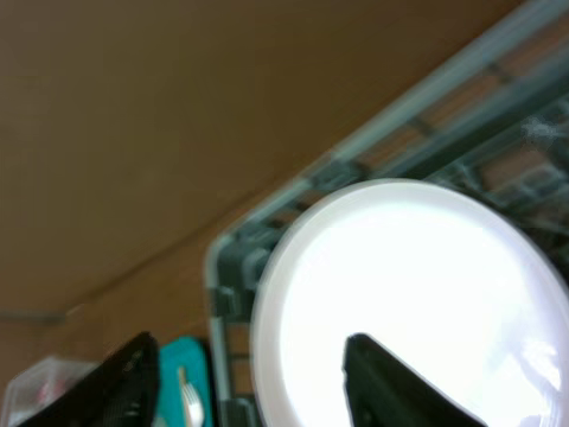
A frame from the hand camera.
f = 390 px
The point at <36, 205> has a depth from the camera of 47.3 cm.
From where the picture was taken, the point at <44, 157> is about 39.1 cm away.
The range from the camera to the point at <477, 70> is 23.0 cm.
